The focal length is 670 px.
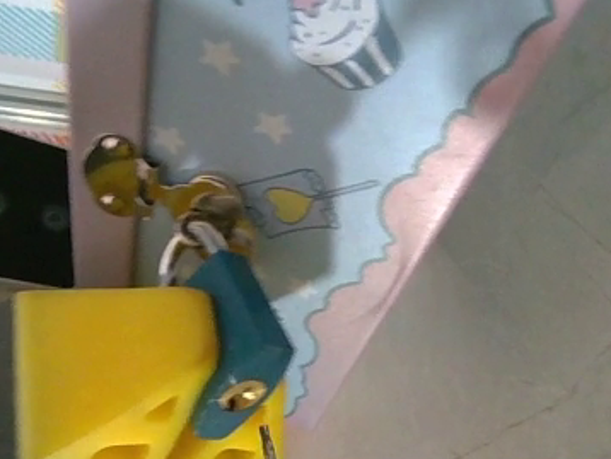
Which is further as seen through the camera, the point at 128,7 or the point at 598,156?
the point at 598,156

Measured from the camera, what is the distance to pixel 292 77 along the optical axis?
112 millimetres

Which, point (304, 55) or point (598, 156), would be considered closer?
point (304, 55)

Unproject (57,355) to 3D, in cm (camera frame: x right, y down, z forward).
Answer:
(-4.1, 2.1, 10.9)

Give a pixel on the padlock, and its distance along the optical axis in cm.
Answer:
(236, 328), 11.1 cm

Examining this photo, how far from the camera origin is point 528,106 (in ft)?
0.673

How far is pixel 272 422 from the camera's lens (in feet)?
0.415

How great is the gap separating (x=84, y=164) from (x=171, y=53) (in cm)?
2.8

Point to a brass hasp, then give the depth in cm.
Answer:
(140, 183), 12.8 cm

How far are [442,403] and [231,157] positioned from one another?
14.4 centimetres

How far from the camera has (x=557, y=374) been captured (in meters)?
0.180

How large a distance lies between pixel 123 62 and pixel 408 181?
0.173 ft

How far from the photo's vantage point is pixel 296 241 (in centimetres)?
13.0

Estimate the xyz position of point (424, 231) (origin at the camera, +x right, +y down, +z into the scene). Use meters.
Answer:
(0.022, 0.000, 0.124)

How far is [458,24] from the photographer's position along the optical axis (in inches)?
4.05

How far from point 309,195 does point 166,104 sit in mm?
30

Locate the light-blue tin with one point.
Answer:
[434,26]

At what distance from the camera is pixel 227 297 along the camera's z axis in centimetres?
11.5

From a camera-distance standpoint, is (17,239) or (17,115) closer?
(17,239)

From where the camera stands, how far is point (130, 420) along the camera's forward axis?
0.348ft
